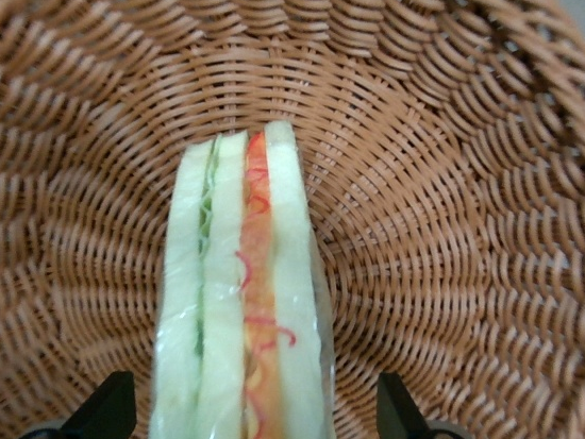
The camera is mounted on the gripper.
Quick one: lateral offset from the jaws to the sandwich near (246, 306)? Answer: Left 0.1 centimetres
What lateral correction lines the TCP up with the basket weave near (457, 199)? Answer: Right 8.8 centimetres
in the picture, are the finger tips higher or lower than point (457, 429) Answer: Higher
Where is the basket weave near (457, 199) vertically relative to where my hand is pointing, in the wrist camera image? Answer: Up 6.9 centimetres
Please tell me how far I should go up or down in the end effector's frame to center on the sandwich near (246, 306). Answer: Up 4.1 centimetres
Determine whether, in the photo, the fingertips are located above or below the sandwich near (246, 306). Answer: Below
